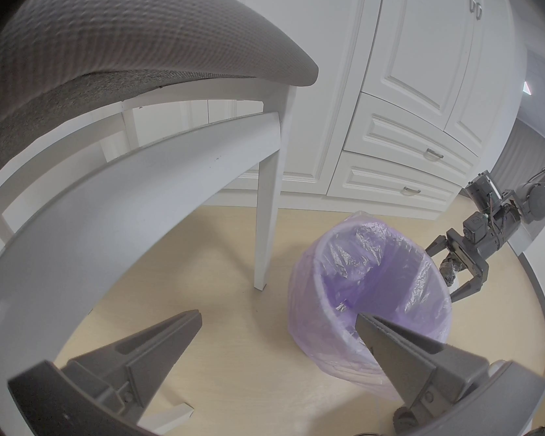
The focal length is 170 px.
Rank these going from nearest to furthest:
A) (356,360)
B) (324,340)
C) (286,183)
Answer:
(356,360) → (324,340) → (286,183)

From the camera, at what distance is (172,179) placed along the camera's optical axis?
0.071 m

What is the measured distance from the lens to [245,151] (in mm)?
120

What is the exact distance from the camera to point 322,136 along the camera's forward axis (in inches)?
18.49

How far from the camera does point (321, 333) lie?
0.527 ft

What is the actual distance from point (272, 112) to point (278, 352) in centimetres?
41.6

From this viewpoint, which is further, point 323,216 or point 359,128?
point 323,216

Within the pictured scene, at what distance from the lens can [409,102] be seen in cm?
37.6

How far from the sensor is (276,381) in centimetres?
25.1

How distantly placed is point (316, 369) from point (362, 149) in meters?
0.623

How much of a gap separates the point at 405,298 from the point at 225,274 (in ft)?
1.332

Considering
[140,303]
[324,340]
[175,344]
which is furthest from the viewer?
[140,303]

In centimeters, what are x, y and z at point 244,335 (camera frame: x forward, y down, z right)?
(32.0, 25.6, -6.3)

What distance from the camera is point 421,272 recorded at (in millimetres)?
213

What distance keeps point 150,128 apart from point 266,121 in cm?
47.9

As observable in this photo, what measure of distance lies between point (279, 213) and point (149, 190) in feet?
1.933

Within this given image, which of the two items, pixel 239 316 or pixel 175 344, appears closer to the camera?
pixel 175 344

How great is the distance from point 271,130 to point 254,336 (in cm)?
38.3

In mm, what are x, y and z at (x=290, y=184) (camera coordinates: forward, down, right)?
(582, -116, 60)

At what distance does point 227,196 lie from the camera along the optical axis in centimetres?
60.5

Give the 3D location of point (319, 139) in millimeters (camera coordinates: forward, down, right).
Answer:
(476, -237, 139)

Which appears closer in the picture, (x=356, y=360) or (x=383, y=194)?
(x=356, y=360)

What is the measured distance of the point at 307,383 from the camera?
0.249 metres
